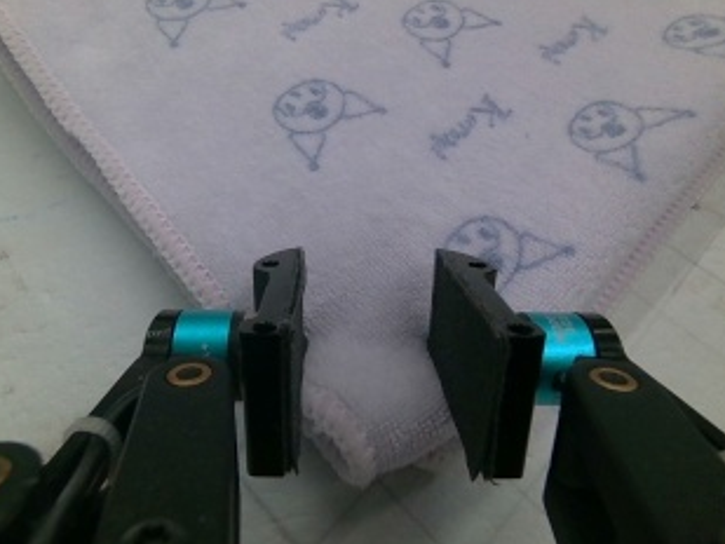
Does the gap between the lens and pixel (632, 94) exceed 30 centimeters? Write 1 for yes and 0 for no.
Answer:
0
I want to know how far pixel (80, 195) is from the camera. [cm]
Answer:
13.0 centimeters.
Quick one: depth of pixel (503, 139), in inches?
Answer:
5.4 inches.
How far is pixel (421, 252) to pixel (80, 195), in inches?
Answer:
3.6 inches.
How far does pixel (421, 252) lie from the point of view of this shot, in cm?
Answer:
11.0 centimeters.
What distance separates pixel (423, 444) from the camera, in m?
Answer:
0.091 meters.
